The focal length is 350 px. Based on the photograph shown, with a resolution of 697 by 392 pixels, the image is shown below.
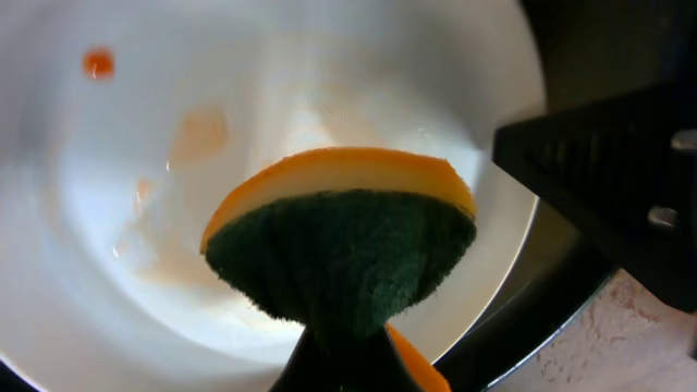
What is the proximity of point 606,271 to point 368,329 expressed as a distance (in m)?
0.191

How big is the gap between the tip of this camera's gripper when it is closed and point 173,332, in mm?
77

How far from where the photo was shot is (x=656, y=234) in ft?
0.334

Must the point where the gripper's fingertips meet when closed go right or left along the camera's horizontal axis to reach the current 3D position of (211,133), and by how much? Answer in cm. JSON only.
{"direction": "left", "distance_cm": 4.8}

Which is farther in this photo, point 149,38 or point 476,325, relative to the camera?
point 476,325

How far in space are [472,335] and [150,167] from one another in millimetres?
182

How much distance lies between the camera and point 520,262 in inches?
7.72

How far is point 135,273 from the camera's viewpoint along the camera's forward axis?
0.128 meters

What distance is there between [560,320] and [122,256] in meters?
0.219

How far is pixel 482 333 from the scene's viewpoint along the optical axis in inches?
7.92

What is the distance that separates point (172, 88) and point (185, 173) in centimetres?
2.9

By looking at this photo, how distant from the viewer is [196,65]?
0.113 metres

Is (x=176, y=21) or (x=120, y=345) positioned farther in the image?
(x=120, y=345)

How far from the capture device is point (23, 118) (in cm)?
10.1

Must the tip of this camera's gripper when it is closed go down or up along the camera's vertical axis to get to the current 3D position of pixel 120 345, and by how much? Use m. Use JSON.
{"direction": "down", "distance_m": 0.020}

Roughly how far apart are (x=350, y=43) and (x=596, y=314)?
25.7 cm

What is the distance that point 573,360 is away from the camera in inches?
10.26

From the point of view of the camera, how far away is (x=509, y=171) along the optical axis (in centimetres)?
14.8

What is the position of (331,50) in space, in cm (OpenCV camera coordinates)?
(-0.7, -5.1, 12.4)

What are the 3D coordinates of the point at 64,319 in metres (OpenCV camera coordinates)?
(-0.096, 0.041, 0.118)

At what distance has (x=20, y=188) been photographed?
0.348 feet

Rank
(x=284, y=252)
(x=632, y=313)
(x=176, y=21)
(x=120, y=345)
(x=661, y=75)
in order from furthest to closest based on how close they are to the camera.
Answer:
(x=632, y=313) > (x=661, y=75) > (x=120, y=345) > (x=176, y=21) > (x=284, y=252)

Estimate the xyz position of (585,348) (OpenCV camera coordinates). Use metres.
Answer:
(0.176, 0.114, 0.261)

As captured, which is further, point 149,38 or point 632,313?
point 632,313

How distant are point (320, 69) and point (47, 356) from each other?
0.435 feet

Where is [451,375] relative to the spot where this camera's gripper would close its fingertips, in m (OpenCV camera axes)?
(0.057, 0.064, 0.098)

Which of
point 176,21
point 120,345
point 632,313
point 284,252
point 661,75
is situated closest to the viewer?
point 284,252
